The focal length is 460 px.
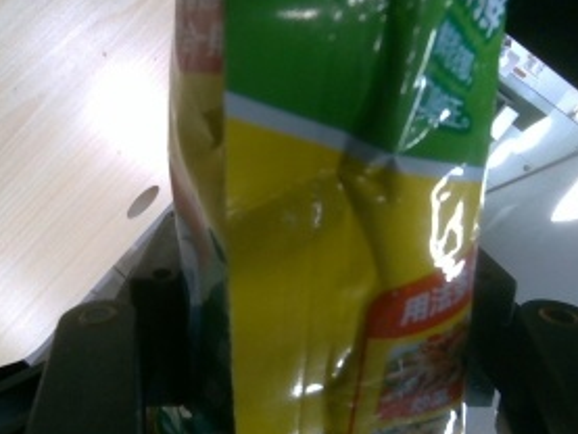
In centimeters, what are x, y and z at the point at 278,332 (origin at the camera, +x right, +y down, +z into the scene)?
(-0.2, 1.6, 6.4)

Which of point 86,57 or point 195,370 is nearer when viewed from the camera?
point 195,370

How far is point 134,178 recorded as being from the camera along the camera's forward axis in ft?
1.508

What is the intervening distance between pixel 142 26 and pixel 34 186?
141 millimetres

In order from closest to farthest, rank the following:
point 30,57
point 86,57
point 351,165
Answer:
point 351,165 → point 30,57 → point 86,57

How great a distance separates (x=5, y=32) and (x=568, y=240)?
117.36 inches

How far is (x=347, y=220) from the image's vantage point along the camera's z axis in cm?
6.3

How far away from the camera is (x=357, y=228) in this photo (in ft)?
0.209

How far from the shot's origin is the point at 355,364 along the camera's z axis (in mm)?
70

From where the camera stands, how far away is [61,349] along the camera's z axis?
62mm

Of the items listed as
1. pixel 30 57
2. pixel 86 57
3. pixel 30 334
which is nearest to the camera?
pixel 30 57

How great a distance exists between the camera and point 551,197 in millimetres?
2666

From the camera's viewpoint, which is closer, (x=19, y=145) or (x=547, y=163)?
(x=19, y=145)

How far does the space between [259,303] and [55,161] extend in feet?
1.016

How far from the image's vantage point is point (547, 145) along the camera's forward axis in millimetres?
2583

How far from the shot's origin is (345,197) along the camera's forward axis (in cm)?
6.2

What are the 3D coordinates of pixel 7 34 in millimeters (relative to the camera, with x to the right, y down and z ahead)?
(-135, -88, 206)

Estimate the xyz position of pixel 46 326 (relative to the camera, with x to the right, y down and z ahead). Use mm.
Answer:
(-320, 145, 580)

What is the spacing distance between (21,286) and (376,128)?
46.4 centimetres

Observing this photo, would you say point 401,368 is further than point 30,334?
No

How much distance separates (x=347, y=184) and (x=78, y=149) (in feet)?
1.053

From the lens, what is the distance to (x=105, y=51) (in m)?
0.274
